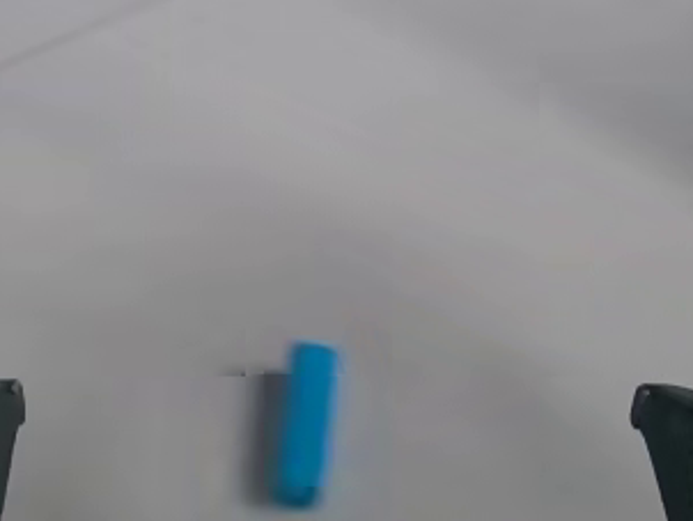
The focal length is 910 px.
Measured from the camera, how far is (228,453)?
0.533ft

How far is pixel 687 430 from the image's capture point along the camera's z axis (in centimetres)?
9.4

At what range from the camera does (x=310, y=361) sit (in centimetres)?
17.1

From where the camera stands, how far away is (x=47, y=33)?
25.9 cm

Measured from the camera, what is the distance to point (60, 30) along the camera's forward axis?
261 mm
